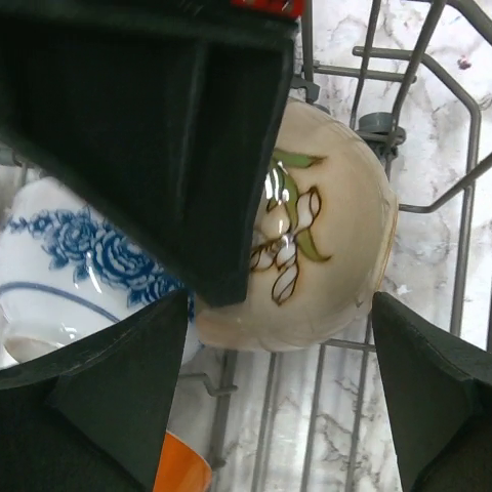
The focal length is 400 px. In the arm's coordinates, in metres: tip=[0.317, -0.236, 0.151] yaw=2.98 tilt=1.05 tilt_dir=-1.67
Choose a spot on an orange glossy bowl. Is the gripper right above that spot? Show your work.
Orange glossy bowl: pixel (183, 472)
Going straight down, the gripper lands at: (279, 301)
Error right in the picture ≈ -0.045 m
Error up in the picture ≈ -0.071 m
Picture right, in the arm's axes = (cos(yaw), sin(yaw)) = (cos(2.98), sin(2.98)) = (-0.987, 0.161)
Picture up, in the arm's axes = (-sin(yaw), cos(yaw)) = (-0.161, -0.987)
Move = error right × picture right + error up × picture up = -0.045 × (-0.987, 0.161) + (-0.071) × (-0.161, -0.987) = (0.056, 0.063) m
Target = tip + move = (0.317, -0.236) + (0.056, 0.063) = (0.373, -0.173) m
Length of the move = √(0.056² + 0.063²) = 0.084 m
Lined up (within 0.02 m)? 0.084 ≥ 0.02, so no
